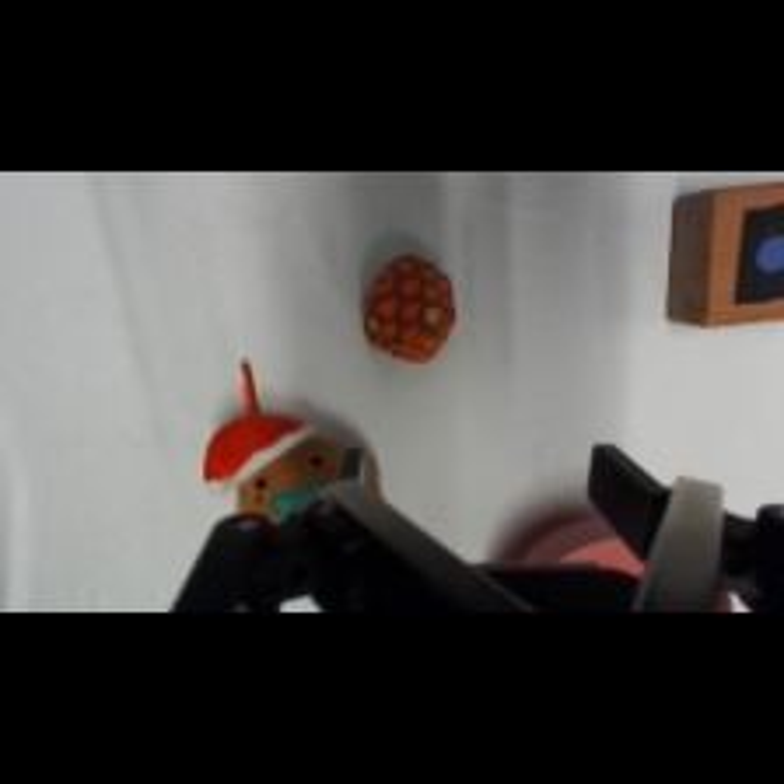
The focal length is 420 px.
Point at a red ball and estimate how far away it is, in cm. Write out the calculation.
Position in the image: (411, 309)
Endpoints: (386, 349), (435, 267)
Apparent size = sqrt((435 - 386)^2 + (349 - 267)^2) = 96 px
Real size ≈ 5.9 cm
Distance from the camera = focal length * real size / apparent size = 420 * 5.9 / 96 = 25.8 cm
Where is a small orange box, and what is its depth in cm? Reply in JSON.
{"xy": [726, 257], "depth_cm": 27.7}
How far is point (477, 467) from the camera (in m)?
0.346
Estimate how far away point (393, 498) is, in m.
0.350
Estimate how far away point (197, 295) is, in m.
0.306
